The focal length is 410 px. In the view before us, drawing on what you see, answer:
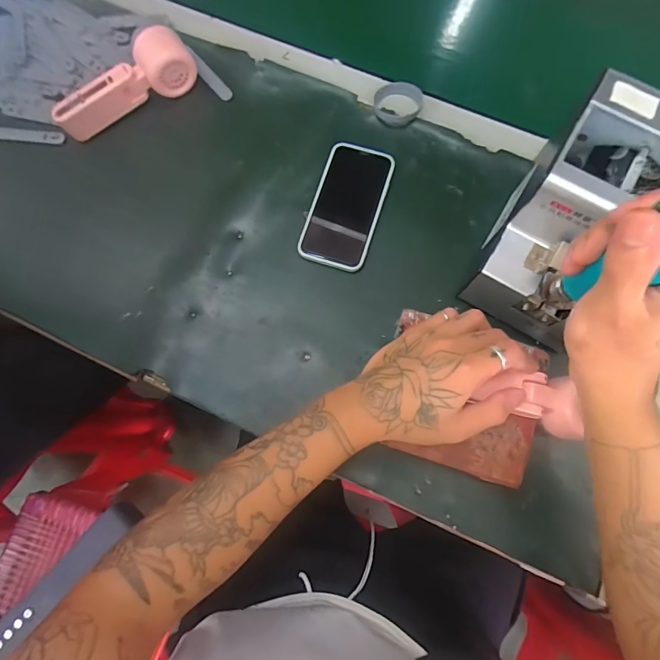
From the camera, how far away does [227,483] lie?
0.328 metres

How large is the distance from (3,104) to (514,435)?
665 mm

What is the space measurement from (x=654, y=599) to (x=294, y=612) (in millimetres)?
303

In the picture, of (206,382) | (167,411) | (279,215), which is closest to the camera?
(206,382)

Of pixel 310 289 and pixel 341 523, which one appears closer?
pixel 310 289

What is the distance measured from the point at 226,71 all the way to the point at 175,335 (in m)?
0.328

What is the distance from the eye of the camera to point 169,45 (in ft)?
1.489

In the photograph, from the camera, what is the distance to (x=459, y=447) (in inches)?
14.52

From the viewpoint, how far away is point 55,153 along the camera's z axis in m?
0.495

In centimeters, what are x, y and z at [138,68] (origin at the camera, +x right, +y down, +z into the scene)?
(-21.5, -29.3, 45.9)

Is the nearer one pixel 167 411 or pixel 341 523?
pixel 341 523

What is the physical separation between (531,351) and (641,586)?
190mm

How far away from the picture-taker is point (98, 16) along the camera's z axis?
51.4 centimetres

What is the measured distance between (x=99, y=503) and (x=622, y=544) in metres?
0.668

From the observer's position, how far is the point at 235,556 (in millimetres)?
324

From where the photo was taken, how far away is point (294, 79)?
49.1 centimetres

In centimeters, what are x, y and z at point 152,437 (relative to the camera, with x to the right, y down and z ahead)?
(-44.9, 27.2, 103.5)

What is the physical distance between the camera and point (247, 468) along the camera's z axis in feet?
1.079

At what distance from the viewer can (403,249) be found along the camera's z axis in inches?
17.96

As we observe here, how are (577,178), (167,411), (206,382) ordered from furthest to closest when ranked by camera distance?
(167,411)
(206,382)
(577,178)

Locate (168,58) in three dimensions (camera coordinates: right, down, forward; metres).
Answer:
(-0.181, -0.305, 0.459)

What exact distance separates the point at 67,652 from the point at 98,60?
593mm

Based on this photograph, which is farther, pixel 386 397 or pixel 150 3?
pixel 150 3
